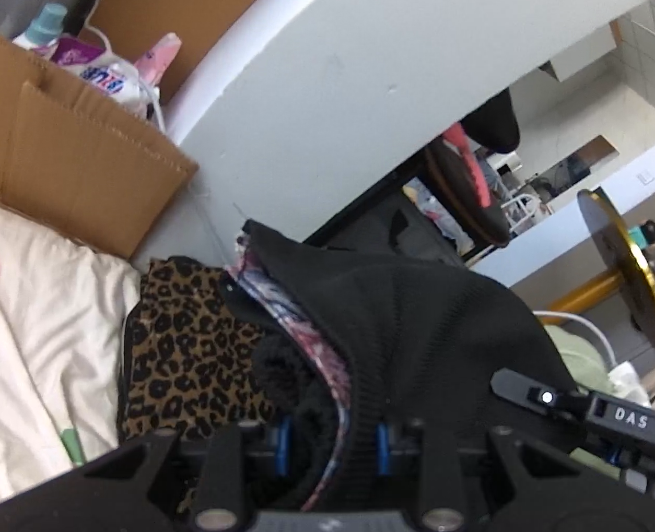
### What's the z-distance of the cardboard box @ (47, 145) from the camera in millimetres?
approximately 356mm

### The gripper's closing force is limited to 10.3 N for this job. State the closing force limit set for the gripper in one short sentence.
The closing force limit is 10.3 N.

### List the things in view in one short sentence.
There is a cardboard box of packets and bottles, a cream cover, a leopard-print cloth, a black garment, a gold-coloured disc and a black gripper.

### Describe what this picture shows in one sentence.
A gripper is close to a bundle of dark and patterned fabric in a cluttered room, with a pale sheet and an open carton to the left.

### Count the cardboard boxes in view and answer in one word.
One

